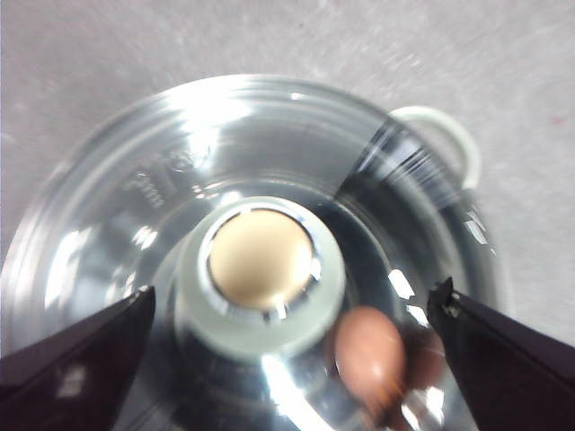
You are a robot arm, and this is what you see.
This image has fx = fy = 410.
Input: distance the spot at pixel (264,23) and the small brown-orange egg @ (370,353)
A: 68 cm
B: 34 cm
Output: B
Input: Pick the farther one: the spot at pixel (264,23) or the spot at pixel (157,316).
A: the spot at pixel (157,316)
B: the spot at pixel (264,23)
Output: B
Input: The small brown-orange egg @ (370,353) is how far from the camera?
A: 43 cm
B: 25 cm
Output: B
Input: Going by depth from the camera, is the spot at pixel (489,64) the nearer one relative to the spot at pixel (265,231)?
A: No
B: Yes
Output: A
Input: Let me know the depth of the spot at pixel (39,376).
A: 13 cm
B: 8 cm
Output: B
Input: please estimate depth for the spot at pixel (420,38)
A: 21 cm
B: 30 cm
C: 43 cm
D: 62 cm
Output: C
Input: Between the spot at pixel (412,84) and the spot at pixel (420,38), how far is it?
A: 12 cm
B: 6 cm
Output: B
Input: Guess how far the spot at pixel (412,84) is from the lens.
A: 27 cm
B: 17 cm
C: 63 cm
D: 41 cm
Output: D
